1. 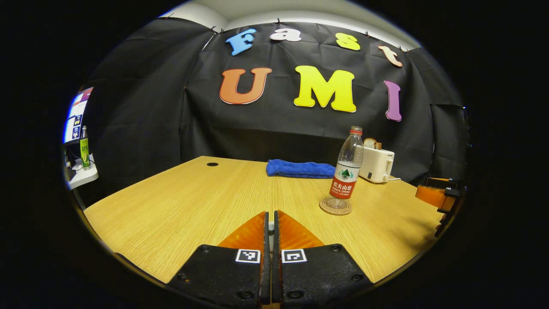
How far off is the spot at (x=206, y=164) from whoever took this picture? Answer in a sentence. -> By my estimate, the spot at (x=206, y=164) is 574 millimetres from the camera.
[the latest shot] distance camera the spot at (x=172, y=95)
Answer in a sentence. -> The distance between the lens and the spot at (x=172, y=95) is 600 millimetres.
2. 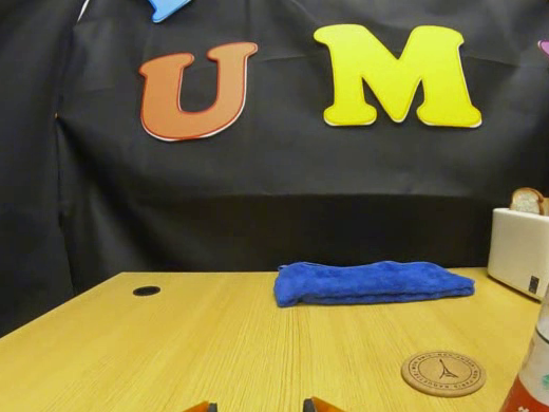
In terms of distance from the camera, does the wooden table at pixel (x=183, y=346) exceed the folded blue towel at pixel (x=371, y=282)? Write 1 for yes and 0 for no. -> 0
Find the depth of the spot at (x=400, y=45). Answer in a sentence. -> Looking through the camera, the spot at (x=400, y=45) is about 637 millimetres away.
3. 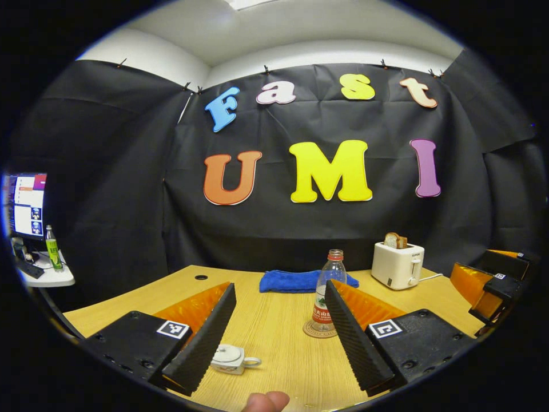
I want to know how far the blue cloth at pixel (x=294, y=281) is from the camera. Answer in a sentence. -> From the lens, the blue cloth at pixel (x=294, y=281) is about 578 millimetres away.
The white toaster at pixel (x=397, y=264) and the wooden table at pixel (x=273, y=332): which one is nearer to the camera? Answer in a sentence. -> Between the wooden table at pixel (x=273, y=332) and the white toaster at pixel (x=397, y=264), the nearer to the camera turns out to be the wooden table.
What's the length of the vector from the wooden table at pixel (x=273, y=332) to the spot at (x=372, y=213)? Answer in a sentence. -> The vector from the wooden table at pixel (x=273, y=332) to the spot at (x=372, y=213) has a length of 587 millimetres.
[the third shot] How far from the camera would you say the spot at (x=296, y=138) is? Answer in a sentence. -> The z-distance from the camera to the spot at (x=296, y=138) is 767 millimetres.
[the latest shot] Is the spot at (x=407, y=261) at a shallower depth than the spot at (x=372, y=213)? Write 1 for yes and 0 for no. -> 1
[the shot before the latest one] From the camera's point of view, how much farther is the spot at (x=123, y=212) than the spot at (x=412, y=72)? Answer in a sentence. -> Measured from the camera, the spot at (x=123, y=212) sits behind the spot at (x=412, y=72) by 153 millimetres.
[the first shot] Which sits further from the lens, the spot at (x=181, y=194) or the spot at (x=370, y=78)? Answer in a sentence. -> Of the spot at (x=370, y=78) and the spot at (x=181, y=194), the more remote from the camera is the spot at (x=370, y=78).
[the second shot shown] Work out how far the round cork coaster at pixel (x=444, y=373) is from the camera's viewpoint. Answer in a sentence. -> The distance between the lens and the round cork coaster at pixel (x=444, y=373) is 251 millimetres.
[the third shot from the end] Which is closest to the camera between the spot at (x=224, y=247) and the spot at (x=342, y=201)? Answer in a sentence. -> Weighing the spot at (x=224, y=247) against the spot at (x=342, y=201) for camera distance, the nearer is the spot at (x=224, y=247).
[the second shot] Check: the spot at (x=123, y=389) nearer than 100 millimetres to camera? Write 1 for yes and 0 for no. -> 0
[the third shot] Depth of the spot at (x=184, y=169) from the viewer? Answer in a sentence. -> Seen from the camera, the spot at (x=184, y=169) lies at a depth of 902 millimetres.
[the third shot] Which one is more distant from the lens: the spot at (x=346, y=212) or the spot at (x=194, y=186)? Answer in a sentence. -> Measured from the camera, the farther of the spot at (x=346, y=212) and the spot at (x=194, y=186) is the spot at (x=194, y=186).
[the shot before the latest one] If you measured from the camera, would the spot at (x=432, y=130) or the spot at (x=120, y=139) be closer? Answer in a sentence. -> For the spot at (x=432, y=130) versus the spot at (x=120, y=139), closer to the camera is the spot at (x=432, y=130).
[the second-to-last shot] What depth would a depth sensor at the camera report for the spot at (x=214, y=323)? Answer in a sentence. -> The spot at (x=214, y=323) has a depth from the camera of 418 millimetres.
